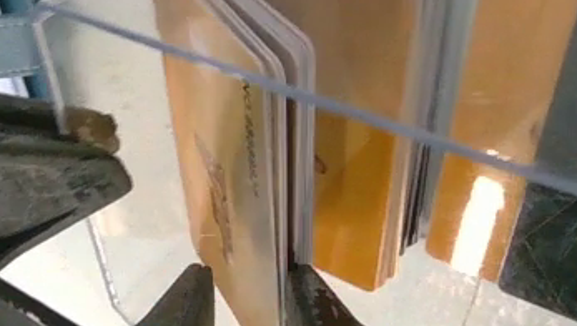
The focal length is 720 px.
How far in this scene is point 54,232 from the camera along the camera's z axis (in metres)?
0.153

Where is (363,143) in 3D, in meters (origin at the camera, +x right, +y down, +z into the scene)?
(0.015, -0.004, 0.146)

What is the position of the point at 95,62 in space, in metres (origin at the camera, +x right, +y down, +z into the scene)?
(-0.040, -0.021, 0.146)

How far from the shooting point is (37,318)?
40.8 cm

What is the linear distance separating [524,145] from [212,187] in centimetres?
6.9

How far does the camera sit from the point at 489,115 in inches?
6.27

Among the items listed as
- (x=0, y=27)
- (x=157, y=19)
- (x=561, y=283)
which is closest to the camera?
(x=157, y=19)

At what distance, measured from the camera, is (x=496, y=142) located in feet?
0.534

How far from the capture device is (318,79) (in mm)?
141

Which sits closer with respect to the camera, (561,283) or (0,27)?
(561,283)

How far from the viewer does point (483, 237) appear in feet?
0.603

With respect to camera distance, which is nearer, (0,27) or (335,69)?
(335,69)

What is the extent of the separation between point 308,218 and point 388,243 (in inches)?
1.21

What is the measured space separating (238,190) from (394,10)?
0.046 m

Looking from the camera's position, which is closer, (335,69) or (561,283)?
(335,69)

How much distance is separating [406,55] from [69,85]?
6.7 centimetres

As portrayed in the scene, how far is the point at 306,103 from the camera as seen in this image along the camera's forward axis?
126 millimetres

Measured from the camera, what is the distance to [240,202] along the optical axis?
145 mm

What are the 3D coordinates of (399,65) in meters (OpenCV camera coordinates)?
(0.021, -0.018, 0.137)

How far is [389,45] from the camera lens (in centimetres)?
13.7

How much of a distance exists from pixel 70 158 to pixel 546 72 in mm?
97

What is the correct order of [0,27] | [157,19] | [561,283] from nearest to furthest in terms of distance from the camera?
[157,19]
[561,283]
[0,27]

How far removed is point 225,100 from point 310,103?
0.056ft
